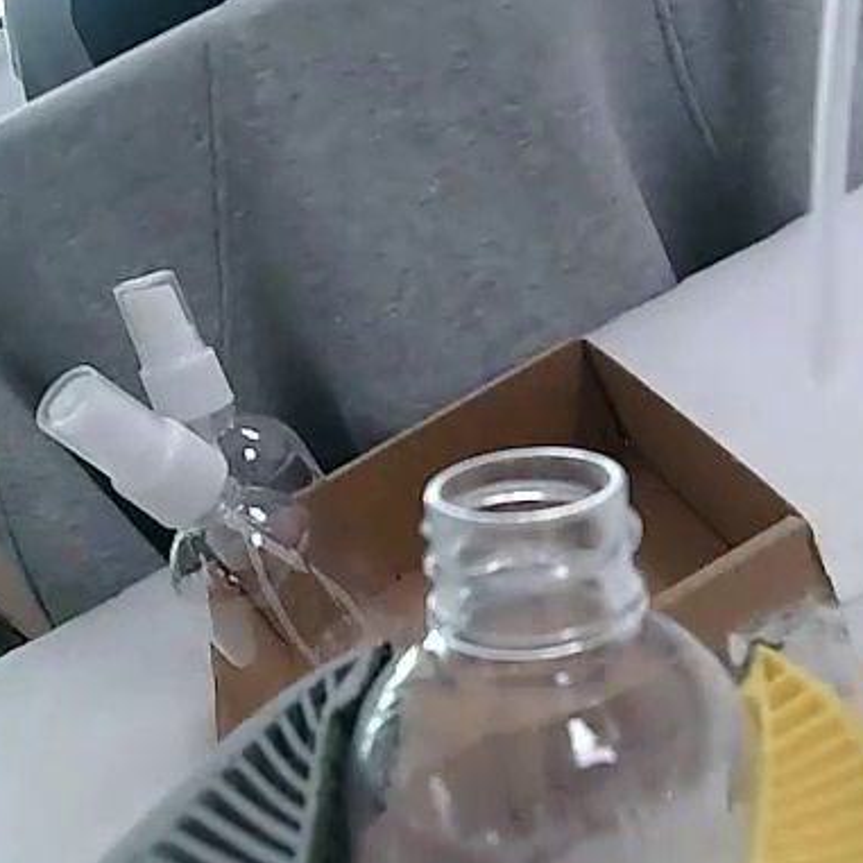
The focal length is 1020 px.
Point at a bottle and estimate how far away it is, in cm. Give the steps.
Pixel: (549, 762)
Opposite edges: (354, 746), (741, 746)
Apparent size = 741 − 354 = 387 px
True size ≈ 3.9 cm
Distance = focal length × true size ÷ apparent size = 1020 × 3.9 ÷ 387 = 10.3 cm
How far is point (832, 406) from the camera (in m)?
0.358
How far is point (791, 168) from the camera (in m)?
0.482
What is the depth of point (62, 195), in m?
0.435
